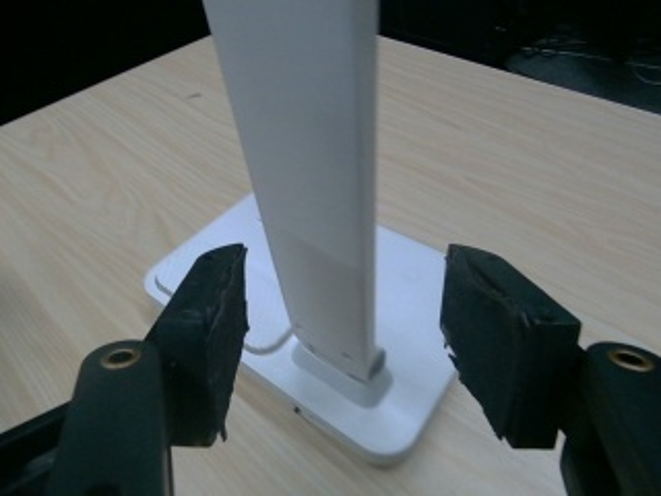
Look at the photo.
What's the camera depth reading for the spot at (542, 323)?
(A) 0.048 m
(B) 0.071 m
B

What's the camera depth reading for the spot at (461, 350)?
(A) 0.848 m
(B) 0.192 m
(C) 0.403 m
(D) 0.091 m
D

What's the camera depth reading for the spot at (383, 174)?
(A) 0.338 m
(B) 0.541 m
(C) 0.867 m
A

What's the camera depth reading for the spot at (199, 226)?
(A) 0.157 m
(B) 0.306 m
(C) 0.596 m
B

